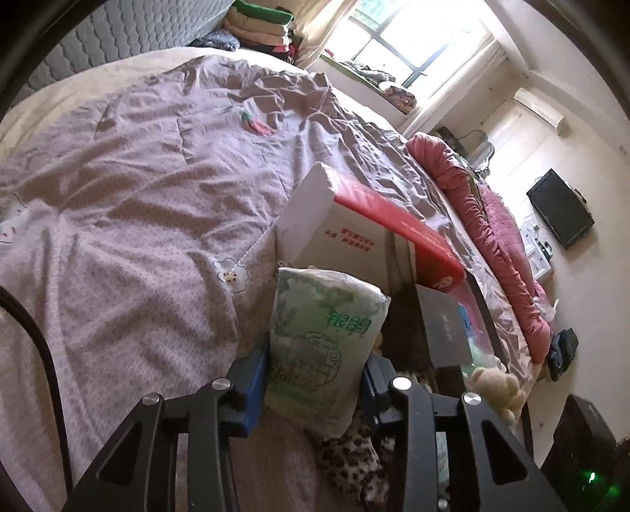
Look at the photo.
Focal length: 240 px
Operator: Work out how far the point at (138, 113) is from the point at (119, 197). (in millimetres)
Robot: About 149 millimetres.
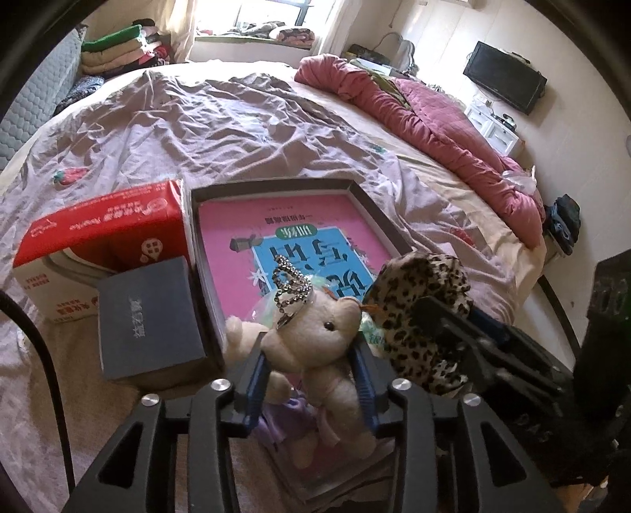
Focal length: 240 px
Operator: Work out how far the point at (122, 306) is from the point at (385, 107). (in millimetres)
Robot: About 942 millimetres.
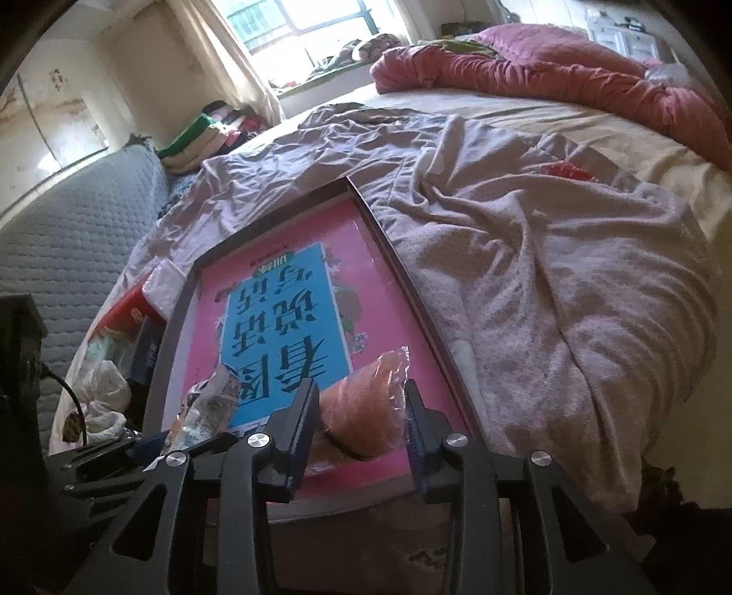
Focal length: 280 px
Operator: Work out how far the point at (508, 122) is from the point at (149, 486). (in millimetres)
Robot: About 539 millimetres.
